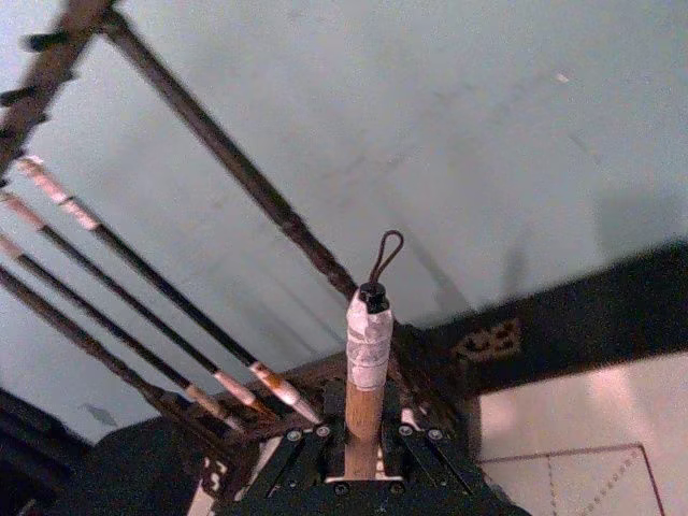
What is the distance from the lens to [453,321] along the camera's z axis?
1.353 ft

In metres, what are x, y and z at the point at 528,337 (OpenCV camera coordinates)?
(0.149, 0.063, 0.336)

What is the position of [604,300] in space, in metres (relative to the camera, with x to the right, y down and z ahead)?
(0.197, 0.032, 0.315)

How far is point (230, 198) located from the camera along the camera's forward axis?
0.38 metres

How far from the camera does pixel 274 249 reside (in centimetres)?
41.1

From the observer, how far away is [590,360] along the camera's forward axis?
0.29 metres

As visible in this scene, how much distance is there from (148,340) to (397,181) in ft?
1.40

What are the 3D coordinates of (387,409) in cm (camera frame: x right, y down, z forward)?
(1.7, 5.5, 15.4)

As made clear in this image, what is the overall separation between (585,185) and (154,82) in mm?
282

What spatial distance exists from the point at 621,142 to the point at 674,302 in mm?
112

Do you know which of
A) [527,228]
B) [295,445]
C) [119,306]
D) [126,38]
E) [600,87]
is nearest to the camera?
[295,445]

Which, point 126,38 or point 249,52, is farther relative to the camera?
point 249,52

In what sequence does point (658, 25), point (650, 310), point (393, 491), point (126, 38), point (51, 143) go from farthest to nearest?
point (51, 143), point (650, 310), point (658, 25), point (126, 38), point (393, 491)

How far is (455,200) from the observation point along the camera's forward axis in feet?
1.09

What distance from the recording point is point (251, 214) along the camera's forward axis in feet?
1.27

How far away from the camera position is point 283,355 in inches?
20.59

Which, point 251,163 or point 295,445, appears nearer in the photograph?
point 295,445

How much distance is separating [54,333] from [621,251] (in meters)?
0.72

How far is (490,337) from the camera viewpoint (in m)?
0.35

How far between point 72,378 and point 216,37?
2.188 feet

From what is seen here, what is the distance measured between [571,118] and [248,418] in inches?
13.44

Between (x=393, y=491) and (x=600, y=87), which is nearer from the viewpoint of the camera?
(x=393, y=491)

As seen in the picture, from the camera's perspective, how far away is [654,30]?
0.772 feet
